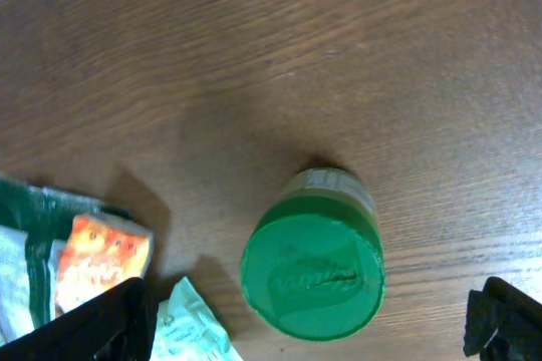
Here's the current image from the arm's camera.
(1) What's the minimum gripper opening that fits around the ribbed green plastic lid at pixel (x=313, y=279), in metres? Use a full sentence.
Solution: From the image, the width of the ribbed green plastic lid at pixel (x=313, y=279) is estimated at 0.062 m.
